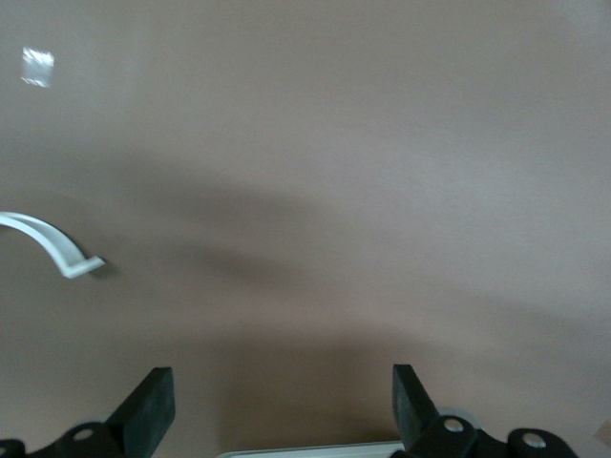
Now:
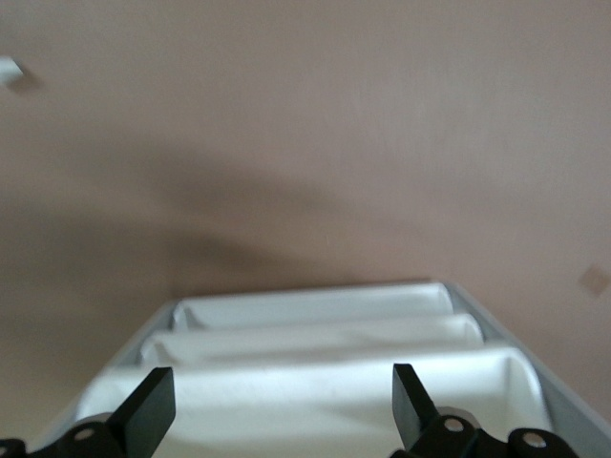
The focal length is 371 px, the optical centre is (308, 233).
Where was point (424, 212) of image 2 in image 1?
[447, 385]
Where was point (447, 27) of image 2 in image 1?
[463, 238]
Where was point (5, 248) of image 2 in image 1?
[74, 413]
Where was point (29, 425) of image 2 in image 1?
out of view
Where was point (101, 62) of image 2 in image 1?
[173, 264]
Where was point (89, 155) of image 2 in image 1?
[156, 336]
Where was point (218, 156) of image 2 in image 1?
[268, 338]
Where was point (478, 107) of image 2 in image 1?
[492, 300]
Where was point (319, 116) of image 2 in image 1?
[356, 307]
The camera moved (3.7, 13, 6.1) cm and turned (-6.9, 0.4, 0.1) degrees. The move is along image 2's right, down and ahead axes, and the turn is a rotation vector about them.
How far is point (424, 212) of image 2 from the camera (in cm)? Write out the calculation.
Same point in image 1: (447, 385)
Lens distortion: small
Corrected for the turn = (447, 385) rotated by (6.9, -0.4, -0.1) degrees = (439, 335)
Parallax in y = 335 - 212 = 123 px
Pixels from centre = 335 - 233 = 102 px
Depth = (focal length * move down - pixels from centre * move ahead) / parallax = (371 * 13 - 102 * 6.1) / 123 = (4823 - 622.2) / 123 = 4200.8 / 123 = 34.2 cm
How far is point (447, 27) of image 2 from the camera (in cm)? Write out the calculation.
Same point in image 1: (463, 238)
Lens distortion: small
Corrected for the turn = (463, 238) rotated by (6.9, -0.4, -0.1) degrees = (461, 193)
Parallax in y = 193 - 27 = 166 px
Pixels from centre = 193 - 233 = -40 px
Depth = (focal length * move down - pixels from centre * move ahead) / parallax = (371 * 13 - (-40) * 6.1) / 166 = (4823 - (-244)) / 166 = 5067 / 166 = 30.5 cm
